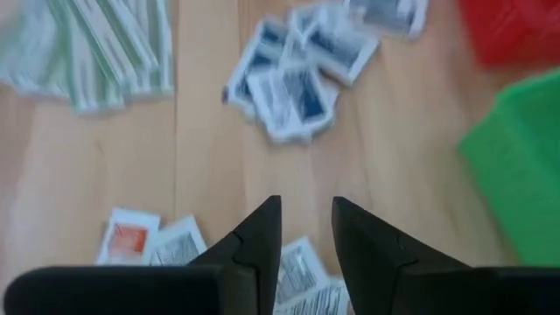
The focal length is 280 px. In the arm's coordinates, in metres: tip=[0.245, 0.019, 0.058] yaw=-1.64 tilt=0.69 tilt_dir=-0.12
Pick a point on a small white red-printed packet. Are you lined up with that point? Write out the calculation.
Small white red-printed packet: pixel (133, 227)
Going straight down, the gripper lands at: (293, 222)
Offset right in the image ≈ -0.094 m
Offset up in the image ≈ -0.004 m
Image right, in the arm's axes = (cos(yaw), sin(yaw)) = (cos(-1.64), sin(-1.64)) = (-0.069, -0.998)
Image up, in the arm's axes = (-sin(yaw), cos(yaw)) = (0.998, -0.069)
Move = offset right × image right + offset up × image up = -0.094 × (-0.069, -0.998) + (-0.004) × (0.998, -0.069) = (0.002, 0.094) m
Goal = tip + move = (0.245, 0.019) + (0.002, 0.094) = (0.247, 0.113) m
Length of the move = √(0.002² + 0.094²) = 0.094 m
Lined up (within 0.02 m)? 0.094 ≥ 0.02, so no
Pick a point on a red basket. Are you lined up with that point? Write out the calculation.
Red basket: pixel (512, 25)
Going straight down, the gripper lands at: (293, 222)
Offset right in the image ≈ 0.139 m
Offset up in the image ≈ 0.120 m
Image right, in the arm's axes = (cos(yaw), sin(yaw)) = (cos(-1.64), sin(-1.64)) = (-0.069, -0.998)
Image up, in the arm's axes = (-sin(yaw), cos(yaw)) = (0.998, -0.069)
Move = offset right × image right + offset up × image up = 0.139 × (-0.069, -0.998) + 0.120 × (0.998, -0.069) = (0.110, -0.147) m
Goal = tip + move = (0.245, 0.019) + (0.110, -0.147) = (0.355, -0.128) m
Length of the move = √(0.110² + (-0.147)²) = 0.184 m
Lined up (within 0.02 m)? 0.184 ≥ 0.02, so no
